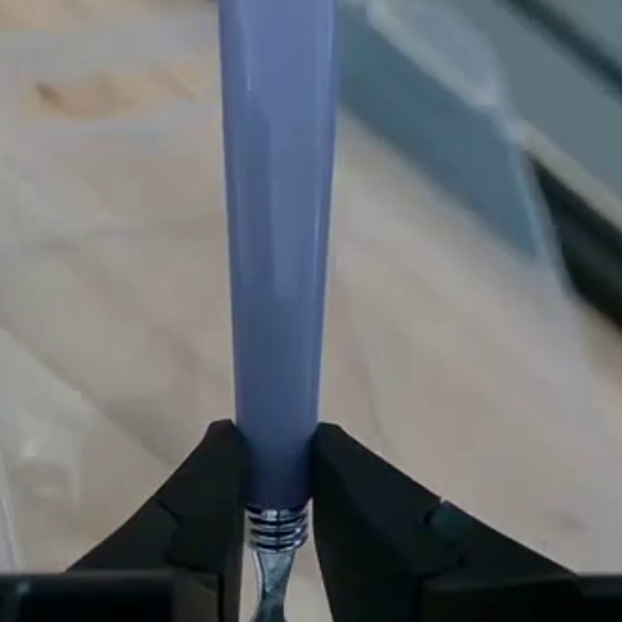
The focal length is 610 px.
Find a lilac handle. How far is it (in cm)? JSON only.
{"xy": [275, 31], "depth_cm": 7.3}
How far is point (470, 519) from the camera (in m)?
0.071
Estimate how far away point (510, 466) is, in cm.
20.3
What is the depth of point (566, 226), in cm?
21.7
